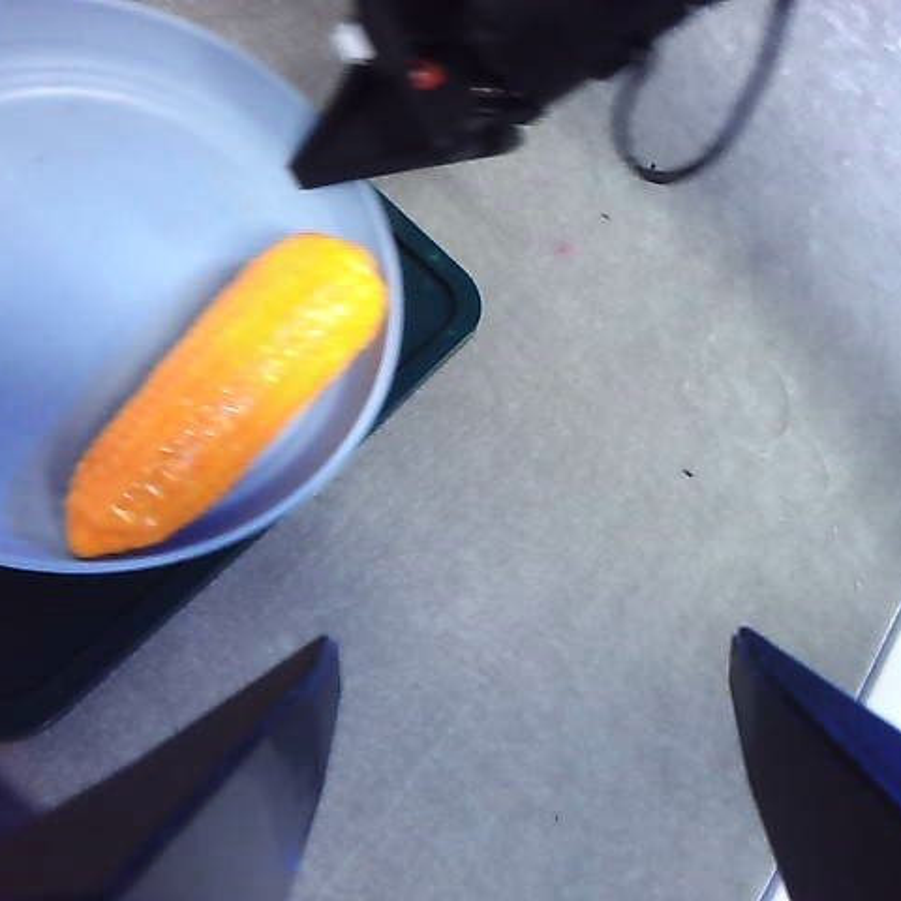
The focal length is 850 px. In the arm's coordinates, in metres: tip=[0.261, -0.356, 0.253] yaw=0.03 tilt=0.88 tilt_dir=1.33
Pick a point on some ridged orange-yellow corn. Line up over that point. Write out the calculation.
Ridged orange-yellow corn: pixel (301, 310)
Spot straight below the gripper: (356, 808)
Gap right in the picture ≈ -0.043 m
Gap up in the picture ≈ 0.151 m
Picture right, in the arm's axes = (cos(yaw), sin(yaw)) = (cos(0.03), sin(0.03)) = (1.000, 0.030)
Picture up, in the arm's axes = (-sin(yaw), cos(yaw)) = (-0.030, 1.000)
Move = gap right · picture right + gap up · picture up = -0.043 · (1.000, 0.030) + 0.151 · (-0.030, 1.000) = (-0.048, 0.150) m
New position = tip + move = (0.261, -0.356) + (-0.048, 0.150) = (0.213, -0.206) m
Distance to move = √((-0.048)² + 0.150²) = 0.157 m
Already lined up (within 0.02 m)? 0.157 ≥ 0.02, so no
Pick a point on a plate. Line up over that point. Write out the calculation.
Plate: pixel (107, 149)
Spot straight below the gripper: (356, 808)
Gap right in the picture ≈ -0.116 m
Gap up in the picture ≈ 0.206 m
Picture right, in the arm's axes = (cos(yaw), sin(yaw)) = (cos(0.03), sin(0.03)) = (1.000, 0.030)
Picture up, in the arm's axes = (-sin(yaw), cos(yaw)) = (-0.030, 1.000)
Move = gap right · picture right + gap up · picture up = -0.116 · (1.000, 0.030) + 0.206 · (-0.030, 1.000) = (-0.122, 0.203) m
New position = tip + move = (0.261, -0.356) + (-0.122, 0.203) = (0.139, -0.153) m
Distance to move = √((-0.122)² + 0.203²) = 0.237 m
Already lined up (within 0.02 m)? 0.237 ≥ 0.02, so no
